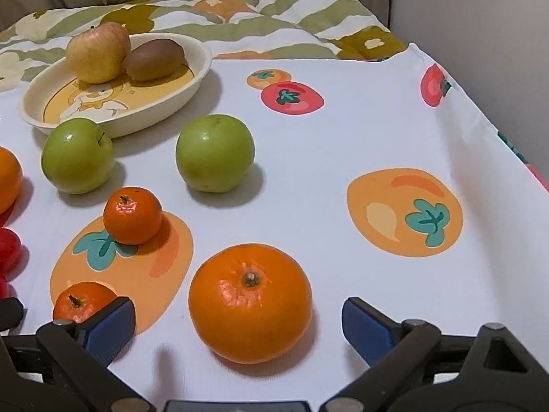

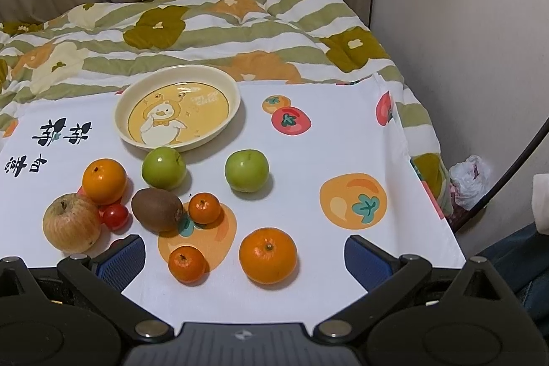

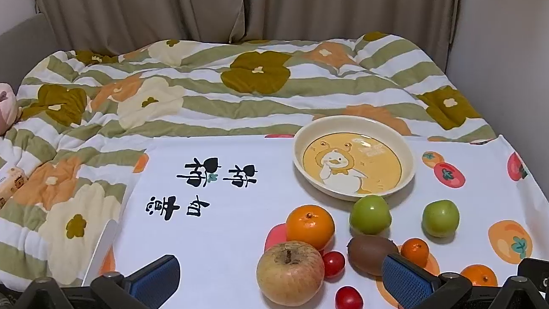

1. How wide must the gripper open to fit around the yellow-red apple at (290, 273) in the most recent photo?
approximately 71mm
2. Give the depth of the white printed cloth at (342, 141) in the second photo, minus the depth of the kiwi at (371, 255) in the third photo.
83mm
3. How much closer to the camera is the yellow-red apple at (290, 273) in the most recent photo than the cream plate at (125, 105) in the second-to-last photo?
174mm
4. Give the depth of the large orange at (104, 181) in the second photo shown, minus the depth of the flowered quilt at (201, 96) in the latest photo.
-635mm
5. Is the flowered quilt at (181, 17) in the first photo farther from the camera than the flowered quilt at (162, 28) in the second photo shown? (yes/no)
no
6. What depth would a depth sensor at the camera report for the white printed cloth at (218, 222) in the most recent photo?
approximately 429mm
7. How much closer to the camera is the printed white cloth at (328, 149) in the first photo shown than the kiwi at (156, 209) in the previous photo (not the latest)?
59mm
